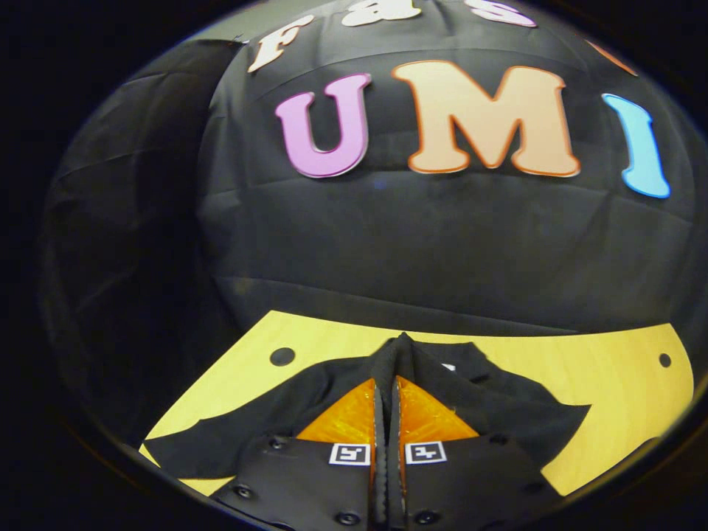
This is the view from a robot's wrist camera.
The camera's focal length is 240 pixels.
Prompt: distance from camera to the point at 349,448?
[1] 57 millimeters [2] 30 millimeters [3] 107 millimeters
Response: 1

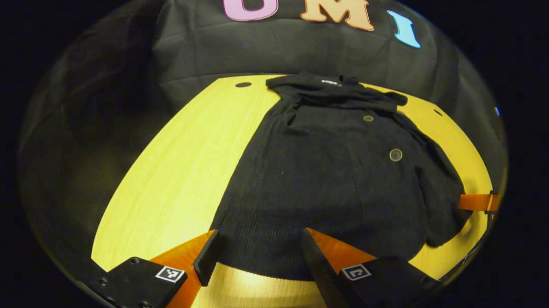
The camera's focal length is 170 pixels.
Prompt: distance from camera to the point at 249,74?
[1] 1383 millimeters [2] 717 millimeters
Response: 2

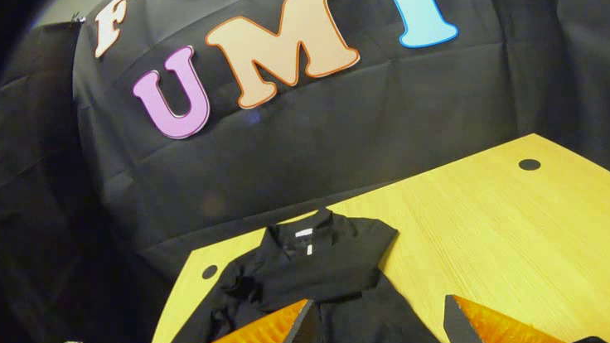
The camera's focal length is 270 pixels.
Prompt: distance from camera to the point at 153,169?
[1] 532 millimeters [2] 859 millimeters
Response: 2

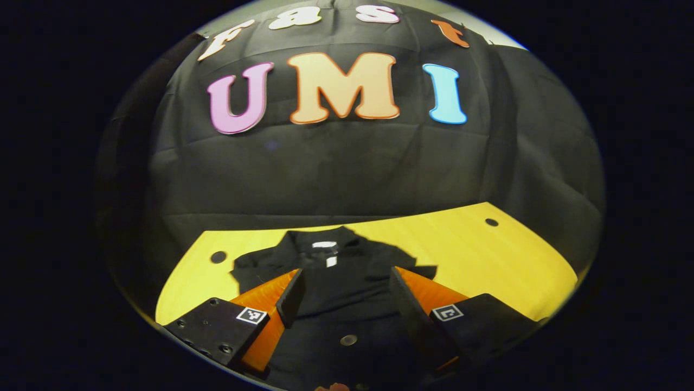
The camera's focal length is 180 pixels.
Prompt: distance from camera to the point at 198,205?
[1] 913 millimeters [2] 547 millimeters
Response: 2

